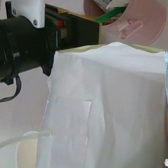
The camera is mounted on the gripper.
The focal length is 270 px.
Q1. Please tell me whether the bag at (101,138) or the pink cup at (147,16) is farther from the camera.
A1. pink cup

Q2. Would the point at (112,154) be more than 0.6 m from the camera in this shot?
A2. No

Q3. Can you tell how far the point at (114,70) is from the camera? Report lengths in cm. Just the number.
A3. 30.8

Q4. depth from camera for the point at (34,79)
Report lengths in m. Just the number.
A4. 0.689

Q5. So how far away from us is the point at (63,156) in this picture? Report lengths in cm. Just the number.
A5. 26.4

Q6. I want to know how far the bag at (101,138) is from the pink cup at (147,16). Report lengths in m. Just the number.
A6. 0.226

